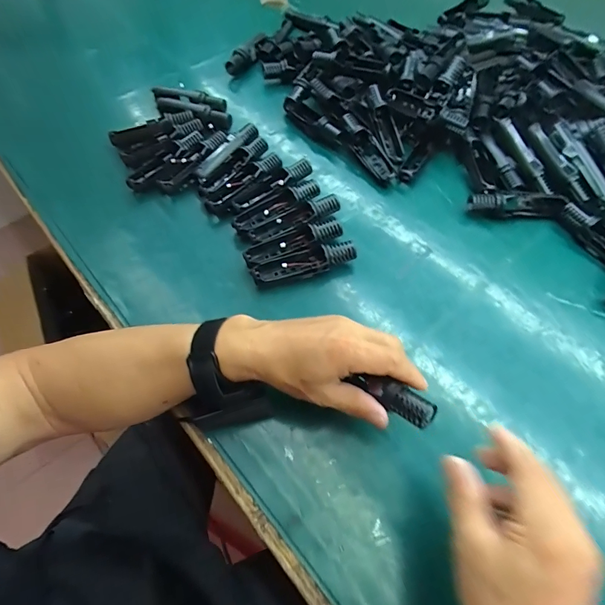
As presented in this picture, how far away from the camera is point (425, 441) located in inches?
14.38

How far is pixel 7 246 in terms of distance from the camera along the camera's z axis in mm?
1591

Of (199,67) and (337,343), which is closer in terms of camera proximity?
(337,343)

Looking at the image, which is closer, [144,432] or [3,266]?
[144,432]

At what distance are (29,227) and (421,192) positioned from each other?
162.7 centimetres

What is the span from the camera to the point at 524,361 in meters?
0.41

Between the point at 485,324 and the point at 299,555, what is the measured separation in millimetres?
297

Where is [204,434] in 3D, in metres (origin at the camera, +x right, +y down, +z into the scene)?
(-0.093, 0.125, 0.367)

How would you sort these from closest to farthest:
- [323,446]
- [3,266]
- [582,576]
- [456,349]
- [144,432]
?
[582,576], [323,446], [456,349], [144,432], [3,266]

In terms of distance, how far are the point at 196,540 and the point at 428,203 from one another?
0.55m

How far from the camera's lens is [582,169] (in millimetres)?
484

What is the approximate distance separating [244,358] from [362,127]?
1.285 ft

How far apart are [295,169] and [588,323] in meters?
0.40

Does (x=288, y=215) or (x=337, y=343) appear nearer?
(x=337, y=343)

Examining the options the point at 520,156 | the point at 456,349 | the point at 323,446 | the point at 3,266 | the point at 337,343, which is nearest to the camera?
the point at 337,343

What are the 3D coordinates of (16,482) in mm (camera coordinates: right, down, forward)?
(-747, 469, 1010)

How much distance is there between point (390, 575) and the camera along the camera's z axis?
312 mm

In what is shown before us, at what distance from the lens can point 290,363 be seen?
1.025 feet

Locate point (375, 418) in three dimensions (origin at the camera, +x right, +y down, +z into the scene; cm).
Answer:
(6.0, 9.6, 32.0)

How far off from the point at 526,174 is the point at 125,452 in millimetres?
682

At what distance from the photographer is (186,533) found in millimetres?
509

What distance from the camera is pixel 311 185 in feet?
1.65

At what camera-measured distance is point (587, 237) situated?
47.1 cm
